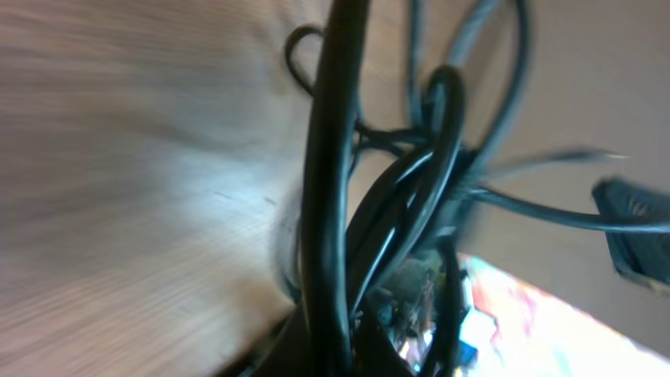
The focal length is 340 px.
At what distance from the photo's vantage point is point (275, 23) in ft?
0.731

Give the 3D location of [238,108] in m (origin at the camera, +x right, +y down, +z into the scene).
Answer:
(-0.066, -0.055, 0.230)

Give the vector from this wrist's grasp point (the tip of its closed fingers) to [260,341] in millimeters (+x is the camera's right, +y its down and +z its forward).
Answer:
(-97, 164, 344)

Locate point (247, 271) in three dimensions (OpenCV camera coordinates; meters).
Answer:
(-0.087, 0.081, 0.335)

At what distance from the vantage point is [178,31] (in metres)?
0.174

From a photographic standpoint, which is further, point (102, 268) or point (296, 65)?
point (296, 65)

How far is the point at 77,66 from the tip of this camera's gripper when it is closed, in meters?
0.150

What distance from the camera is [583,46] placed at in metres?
0.646

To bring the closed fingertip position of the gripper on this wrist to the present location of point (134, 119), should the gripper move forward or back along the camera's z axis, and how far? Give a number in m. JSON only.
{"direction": "forward", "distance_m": 0.081}

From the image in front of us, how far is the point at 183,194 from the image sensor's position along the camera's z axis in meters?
0.225

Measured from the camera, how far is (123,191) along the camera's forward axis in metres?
0.189

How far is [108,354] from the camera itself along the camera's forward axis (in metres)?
0.235

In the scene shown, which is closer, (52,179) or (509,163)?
(52,179)

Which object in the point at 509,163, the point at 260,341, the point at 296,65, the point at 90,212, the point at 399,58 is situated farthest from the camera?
the point at 509,163

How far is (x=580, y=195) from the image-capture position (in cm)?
71.4

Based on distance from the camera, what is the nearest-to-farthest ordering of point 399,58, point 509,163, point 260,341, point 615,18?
point 399,58 < point 260,341 < point 615,18 < point 509,163

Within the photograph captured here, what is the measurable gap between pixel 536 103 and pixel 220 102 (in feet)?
2.337

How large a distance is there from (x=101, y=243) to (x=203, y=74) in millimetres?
113

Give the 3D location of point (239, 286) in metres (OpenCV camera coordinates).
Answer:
(-0.095, 0.096, 0.336)

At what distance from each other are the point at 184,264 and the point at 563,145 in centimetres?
76.0

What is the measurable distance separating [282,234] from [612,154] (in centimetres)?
69.3

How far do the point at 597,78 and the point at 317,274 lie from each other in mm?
810

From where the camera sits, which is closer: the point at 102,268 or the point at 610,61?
the point at 102,268

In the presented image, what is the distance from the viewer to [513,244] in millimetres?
819

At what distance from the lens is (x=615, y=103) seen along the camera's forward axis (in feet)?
2.118

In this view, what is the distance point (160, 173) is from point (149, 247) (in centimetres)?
5.4

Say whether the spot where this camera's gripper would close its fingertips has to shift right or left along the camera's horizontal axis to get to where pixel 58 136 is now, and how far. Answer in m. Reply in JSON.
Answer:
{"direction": "left", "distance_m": 0.124}
